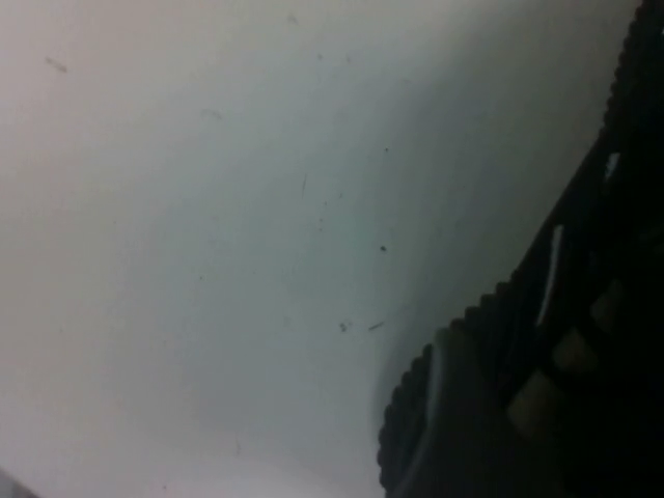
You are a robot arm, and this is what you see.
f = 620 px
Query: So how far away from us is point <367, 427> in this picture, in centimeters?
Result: 22.4
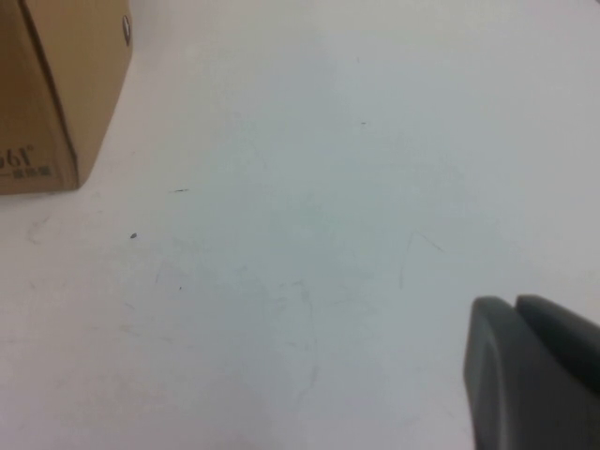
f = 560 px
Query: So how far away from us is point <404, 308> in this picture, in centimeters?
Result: 28.8
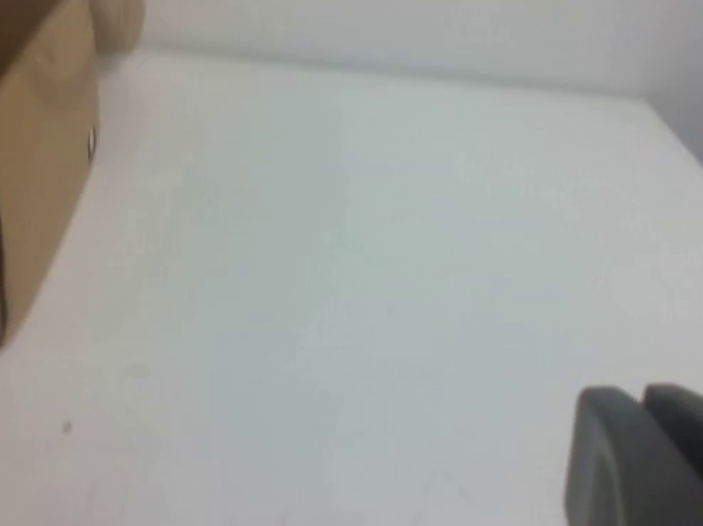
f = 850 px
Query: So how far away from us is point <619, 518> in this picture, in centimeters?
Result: 9.3
